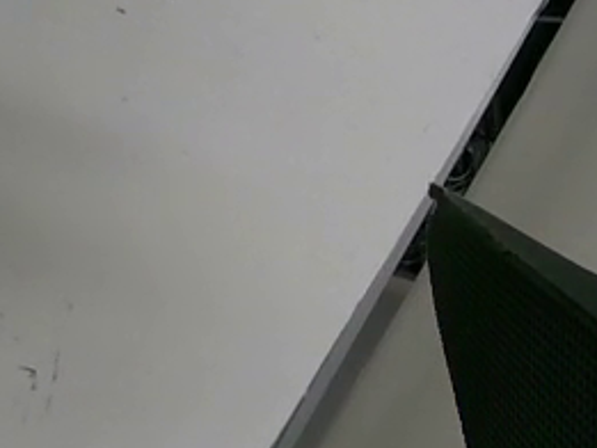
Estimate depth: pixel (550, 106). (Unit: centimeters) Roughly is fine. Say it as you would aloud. Fifty-one centimetres
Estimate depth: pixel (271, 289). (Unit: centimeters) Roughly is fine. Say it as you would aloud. Forty-six centimetres
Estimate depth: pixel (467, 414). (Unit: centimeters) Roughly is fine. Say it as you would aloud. Fourteen centimetres
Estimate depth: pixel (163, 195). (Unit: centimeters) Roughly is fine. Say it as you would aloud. Forty-one centimetres
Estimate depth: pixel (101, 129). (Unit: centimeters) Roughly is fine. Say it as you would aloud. Thirty-eight centimetres
